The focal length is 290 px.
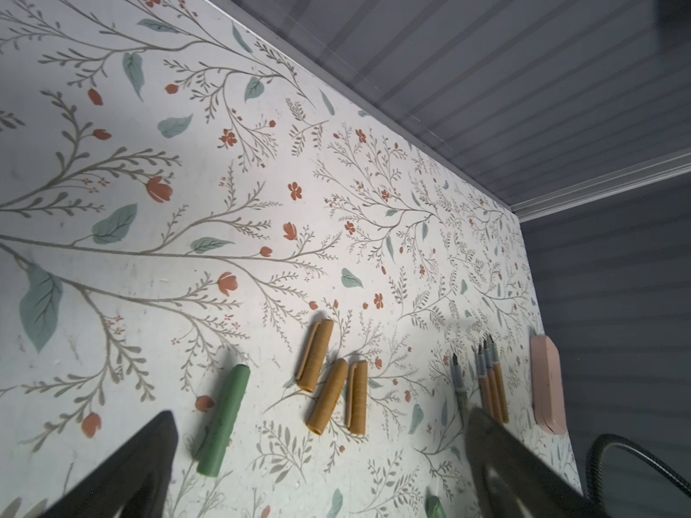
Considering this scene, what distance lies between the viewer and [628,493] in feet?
2.120

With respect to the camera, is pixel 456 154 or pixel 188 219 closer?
pixel 188 219

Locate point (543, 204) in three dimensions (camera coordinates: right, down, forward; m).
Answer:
(0.501, -0.131, 0.800)

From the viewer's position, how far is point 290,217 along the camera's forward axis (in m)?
0.257

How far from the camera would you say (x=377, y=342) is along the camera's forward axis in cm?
30.3

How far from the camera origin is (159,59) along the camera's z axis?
20.1cm

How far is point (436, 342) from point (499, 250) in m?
0.340

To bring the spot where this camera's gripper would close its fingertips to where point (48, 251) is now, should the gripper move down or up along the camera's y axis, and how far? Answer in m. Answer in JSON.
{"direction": "up", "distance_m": 0.054}

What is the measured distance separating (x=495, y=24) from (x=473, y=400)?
43.9cm

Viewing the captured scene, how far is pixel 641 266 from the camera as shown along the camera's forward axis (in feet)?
2.226

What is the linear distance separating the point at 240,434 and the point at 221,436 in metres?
0.026

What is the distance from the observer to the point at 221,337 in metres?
0.191

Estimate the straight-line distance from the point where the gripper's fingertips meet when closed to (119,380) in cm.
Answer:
12.5

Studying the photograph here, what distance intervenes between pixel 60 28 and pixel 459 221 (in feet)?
1.714

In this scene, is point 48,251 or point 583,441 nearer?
point 48,251

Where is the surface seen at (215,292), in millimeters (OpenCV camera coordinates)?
(-91, 22, 194)

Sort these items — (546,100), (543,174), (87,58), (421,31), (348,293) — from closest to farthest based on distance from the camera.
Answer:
(87,58), (348,293), (421,31), (546,100), (543,174)

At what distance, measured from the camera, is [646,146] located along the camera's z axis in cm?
61.9

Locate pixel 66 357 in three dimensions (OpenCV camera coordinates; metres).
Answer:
(-0.141, 0.046, 0.133)

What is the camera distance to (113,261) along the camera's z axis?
0.510ft

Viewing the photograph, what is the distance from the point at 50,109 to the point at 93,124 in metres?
0.020

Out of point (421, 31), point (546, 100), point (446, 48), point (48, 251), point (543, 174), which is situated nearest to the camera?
point (48, 251)

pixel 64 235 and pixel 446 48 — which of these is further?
pixel 446 48

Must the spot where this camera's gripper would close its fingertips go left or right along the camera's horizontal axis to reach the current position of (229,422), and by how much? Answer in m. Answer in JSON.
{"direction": "left", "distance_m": 0.060}

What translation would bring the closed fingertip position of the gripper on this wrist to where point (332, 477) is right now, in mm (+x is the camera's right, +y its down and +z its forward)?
(-2, 112, 135)

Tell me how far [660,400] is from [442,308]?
0.571 m

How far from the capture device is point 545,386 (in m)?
0.573
